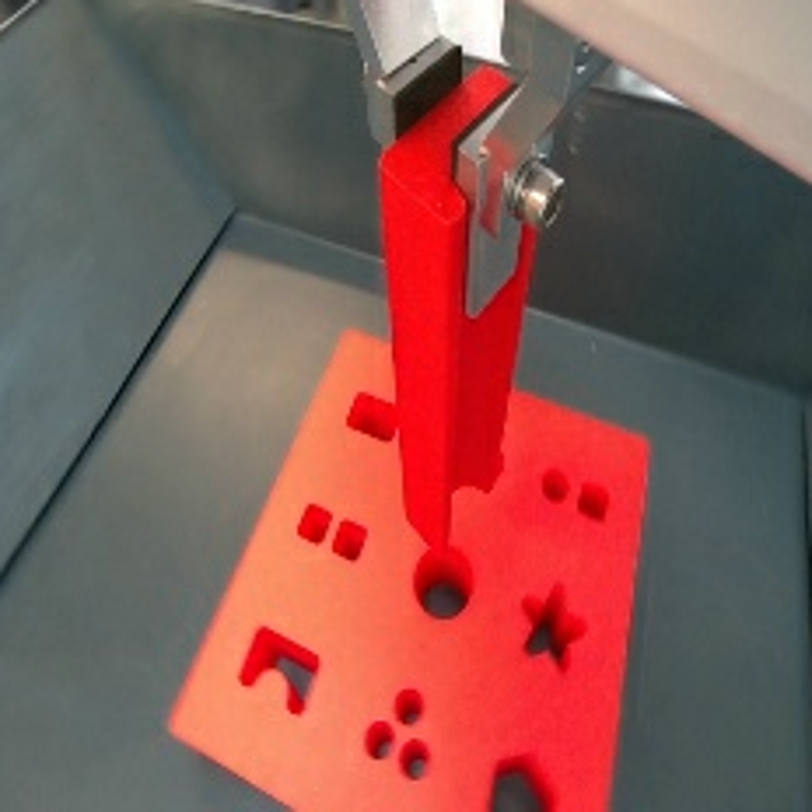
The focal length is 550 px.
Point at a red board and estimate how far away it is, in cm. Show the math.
Position in the image: (323, 680)
Edge pixels: (249, 544), (621, 677)
Size in pixels = sqrt((621 - 249)^2 + (677 - 544)^2) = 395 px
Physical size ≈ 22.7 cm
Depth = focal length * physical size / size in pixels = 550 * 22.7 / 395 = 31.6 cm
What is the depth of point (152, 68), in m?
0.50
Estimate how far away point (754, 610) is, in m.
0.36
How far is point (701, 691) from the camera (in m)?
0.34
